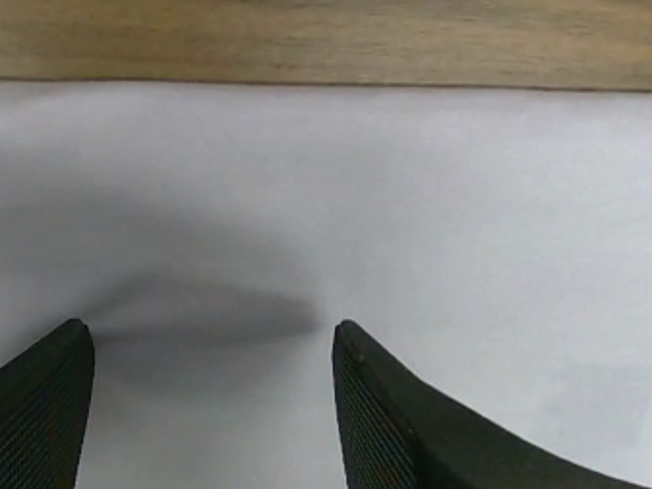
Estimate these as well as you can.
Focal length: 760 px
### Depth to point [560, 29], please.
Approx. 16.5 centimeters

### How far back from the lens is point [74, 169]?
Approx. 14.1 centimeters

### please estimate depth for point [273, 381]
Approx. 16.6 centimeters

